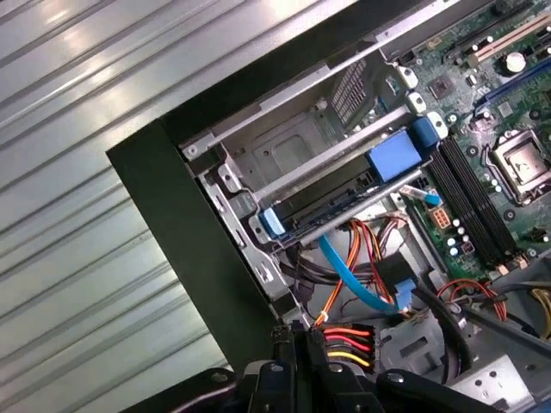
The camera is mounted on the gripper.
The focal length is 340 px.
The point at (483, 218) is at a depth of 0.34 m.
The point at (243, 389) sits 0.11 m from the camera.
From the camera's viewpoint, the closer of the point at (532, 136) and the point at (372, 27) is the point at (372, 27).
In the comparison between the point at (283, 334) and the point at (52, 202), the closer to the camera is the point at (283, 334).
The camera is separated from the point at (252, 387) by 0.11 m.
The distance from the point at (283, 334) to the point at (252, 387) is 0.05 m.
